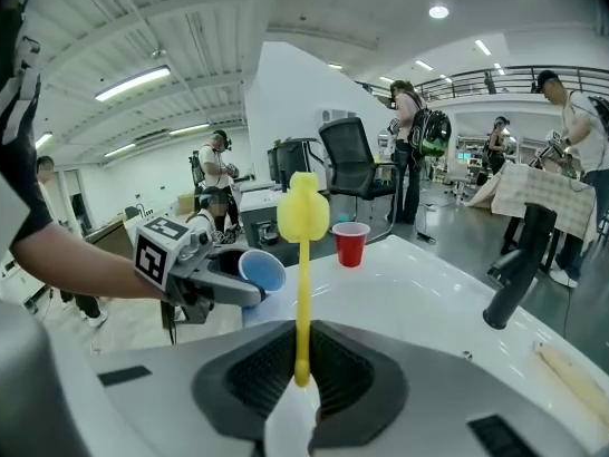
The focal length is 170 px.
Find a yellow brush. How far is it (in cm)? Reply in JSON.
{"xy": [302, 210], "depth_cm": 12.6}
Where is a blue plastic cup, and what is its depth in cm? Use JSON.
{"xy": [261, 268], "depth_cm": 25.6}
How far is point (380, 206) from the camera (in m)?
2.258
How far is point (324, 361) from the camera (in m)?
0.086
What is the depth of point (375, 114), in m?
3.838
